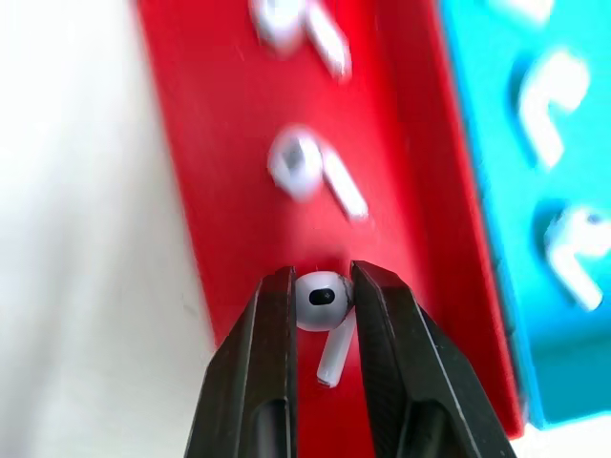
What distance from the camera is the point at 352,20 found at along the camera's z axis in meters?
0.12

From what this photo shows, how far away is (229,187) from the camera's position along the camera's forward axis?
0.12 m

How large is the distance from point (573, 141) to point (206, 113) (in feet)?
0.41

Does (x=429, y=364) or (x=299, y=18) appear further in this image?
(x=299, y=18)

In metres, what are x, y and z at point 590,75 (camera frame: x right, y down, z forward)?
(0.101, -0.054, 0.128)

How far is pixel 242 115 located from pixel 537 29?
107mm

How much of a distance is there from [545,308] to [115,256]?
146 mm

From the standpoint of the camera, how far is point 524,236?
126mm

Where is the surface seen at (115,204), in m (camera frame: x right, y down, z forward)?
(-0.060, -0.008, 0.119)

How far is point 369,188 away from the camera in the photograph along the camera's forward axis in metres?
0.12

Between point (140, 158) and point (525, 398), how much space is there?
0.13 meters

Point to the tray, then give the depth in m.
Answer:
(200,180), 0.115 m

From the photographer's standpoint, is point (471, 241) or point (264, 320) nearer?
point (264, 320)

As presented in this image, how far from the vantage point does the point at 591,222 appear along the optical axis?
0.391 ft

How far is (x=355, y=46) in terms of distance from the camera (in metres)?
0.12

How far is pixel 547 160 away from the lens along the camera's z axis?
125 mm

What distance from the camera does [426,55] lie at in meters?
0.10

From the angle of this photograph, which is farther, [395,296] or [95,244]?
[95,244]
